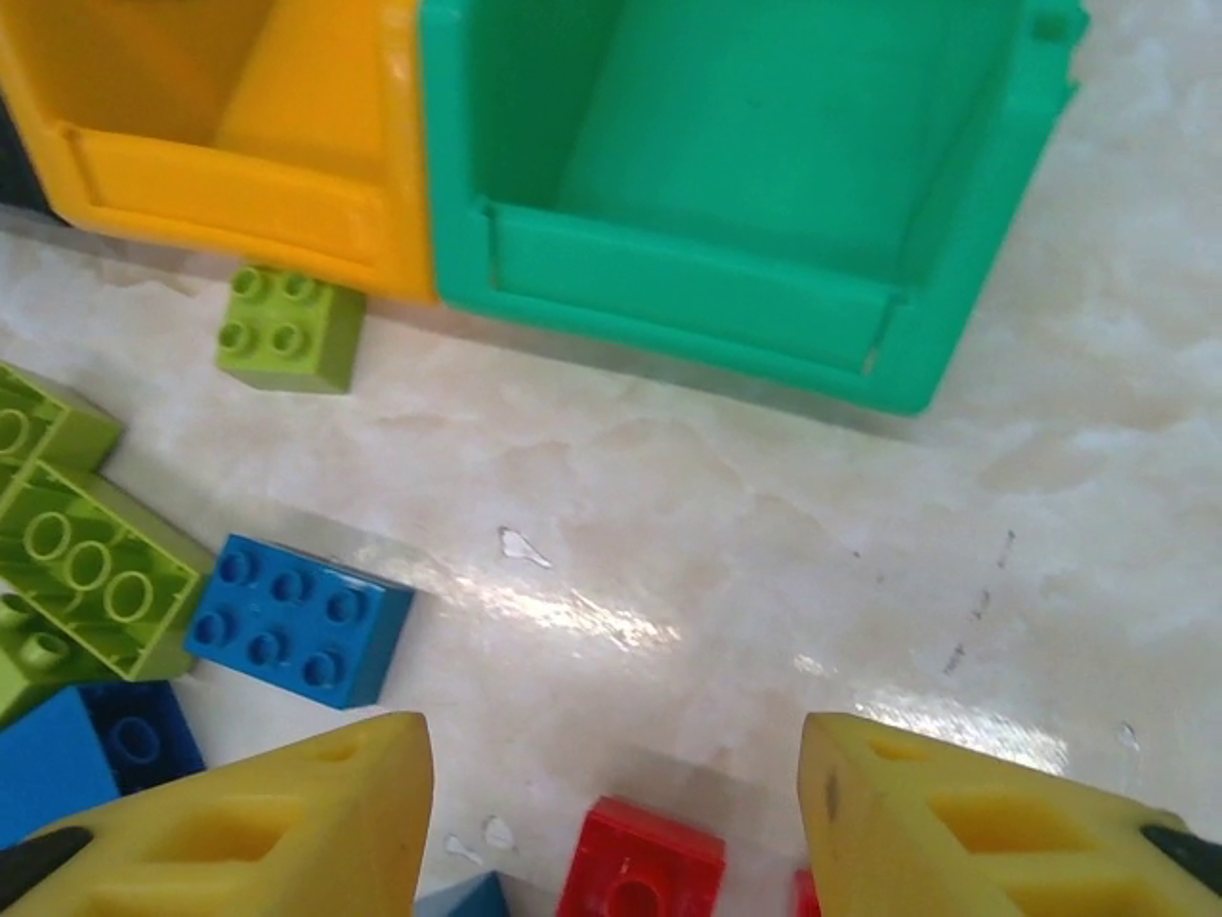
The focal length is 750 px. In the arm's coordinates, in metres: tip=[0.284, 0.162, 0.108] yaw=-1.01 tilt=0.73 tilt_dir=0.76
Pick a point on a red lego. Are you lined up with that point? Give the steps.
Red lego: at (642, 864)
Going straight down, the gripper lands at: (681, 708)
Offset right in the image: about -0.007 m
Offset up in the image: about -0.031 m
Image right, in the arm's axes = (cos(yaw), sin(yaw)) = (cos(-1.01), sin(-1.01)) = (0.532, -0.847)
Image up, in the arm's axes = (-sin(yaw), cos(yaw)) = (0.847, 0.532)
Move = offset right * image right + offset up * image up = -0.007 * (0.532, -0.847) + (-0.031) * (0.847, 0.532) = (-0.030, -0.011) m
Target = tip + move = (0.284, 0.162) + (-0.030, -0.011) = (0.254, 0.151) m
Distance to move = sqrt((-0.030)^2 + (-0.011)^2) = 0.032 m
Lined up (within 0.02 m)? 0.032 >= 0.02, so no
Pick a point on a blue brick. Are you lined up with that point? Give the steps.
Blue brick: at (312, 625)
Going straight down, the gripper lands at: (681, 708)
Offset right in the image: about -0.089 m
Offset up in the image: about 0.019 m
Image right, in the arm's axes = (cos(yaw), sin(yaw)) = (cos(-1.01), sin(-1.01)) = (0.532, -0.847)
Image up, in the arm's axes = (-sin(yaw), cos(yaw)) = (0.847, 0.532)
Move = offset right * image right + offset up * image up = -0.089 * (0.532, -0.847) + 0.019 * (0.847, 0.532) = (-0.031, 0.085) m
Target = tip + move = (0.284, 0.162) + (-0.031, 0.085) = (0.253, 0.247) m
Distance to move = sqrt((-0.031)^2 + 0.085^2) = 0.090 m
Lined up (within 0.02 m)? 0.090 >= 0.02, so no
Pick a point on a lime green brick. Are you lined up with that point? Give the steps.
Lime green brick: at (291, 333)
Going straight down, the gripper lands at: (681, 708)
Offset right in the image: about -0.103 m
Offset up in the image: about 0.099 m
Image right, in the arm's axes = (cos(yaw), sin(yaw)) = (cos(-1.01), sin(-1.01)) = (0.532, -0.847)
Image up, in the arm's axes = (-sin(yaw), cos(yaw)) = (0.847, 0.532)
Move = offset right * image right + offset up * image up = -0.103 * (0.532, -0.847) + 0.099 * (0.847, 0.532) = (0.029, 0.140) m
Target = tip + move = (0.284, 0.162) + (0.029, 0.140) = (0.313, 0.302) m
Distance to move = sqrt(0.029^2 + 0.140^2) = 0.143 m
Lined up (within 0.02 m)? 0.143 >= 0.02, so no
